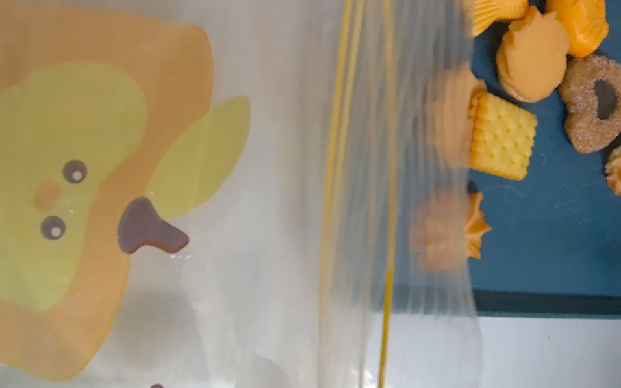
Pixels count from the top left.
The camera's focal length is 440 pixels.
what depth is the surface at (47, 99) at
In inches, please.
Somewhere near 6.5 in.

From the camera, how far is the surface at (115, 27) in inches?
Somewhere near 6.6 in.

Please report the distance between the lens and the surface at (23, 39). In inches, please.
About 6.3 in from the camera.

Who's closer to the camera, the surface at (7, 169) or the surface at (617, 291)?
Closer: the surface at (7, 169)

Quick one: depth of the surface at (52, 173) in inches?
About 6.5 in.

